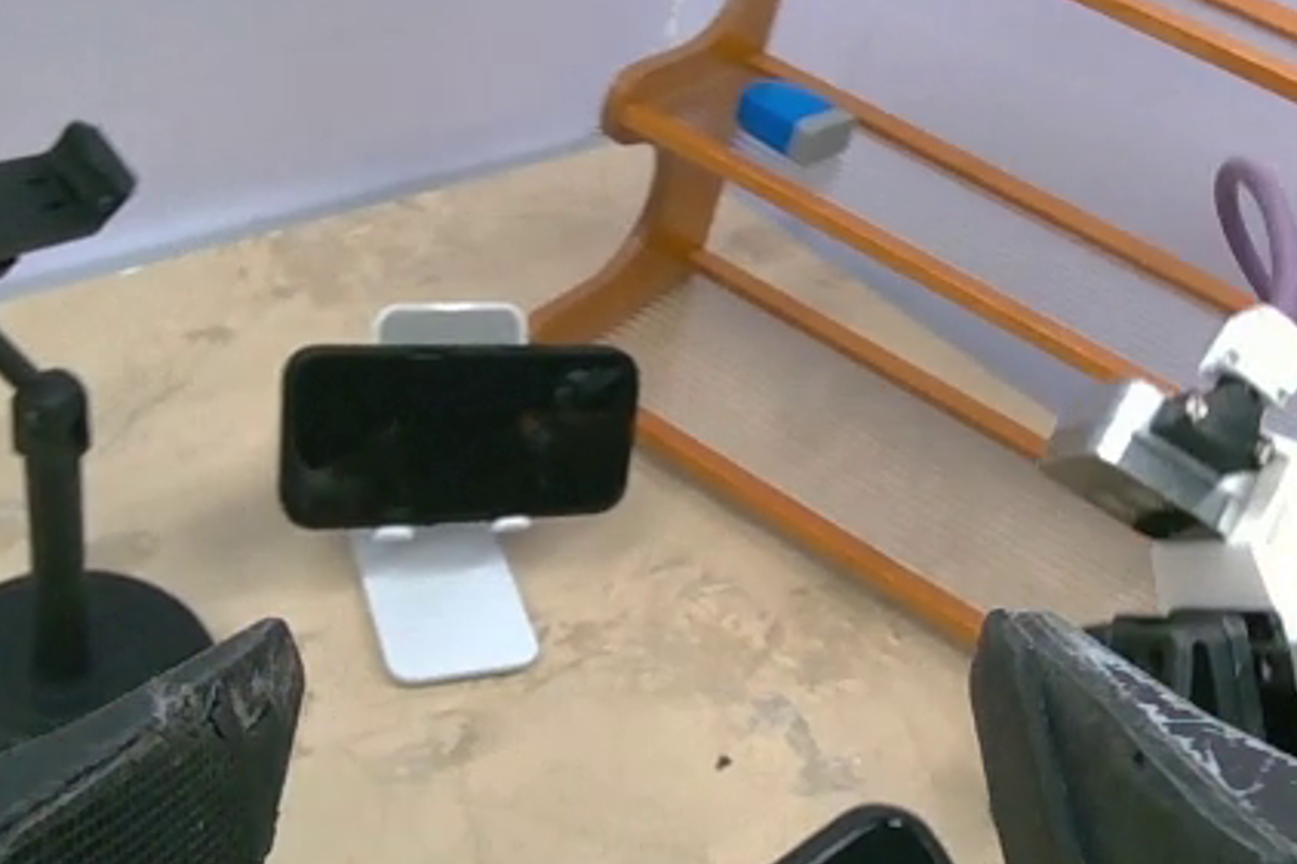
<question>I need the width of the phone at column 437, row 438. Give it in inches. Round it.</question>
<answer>3 in</answer>
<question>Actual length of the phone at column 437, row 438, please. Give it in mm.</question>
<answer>147 mm</answer>
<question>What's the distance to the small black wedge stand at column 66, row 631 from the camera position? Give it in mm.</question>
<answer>469 mm</answer>
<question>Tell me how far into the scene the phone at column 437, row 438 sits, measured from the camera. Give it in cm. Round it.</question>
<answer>54 cm</answer>
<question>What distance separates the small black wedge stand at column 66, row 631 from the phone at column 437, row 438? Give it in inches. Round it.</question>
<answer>6 in</answer>
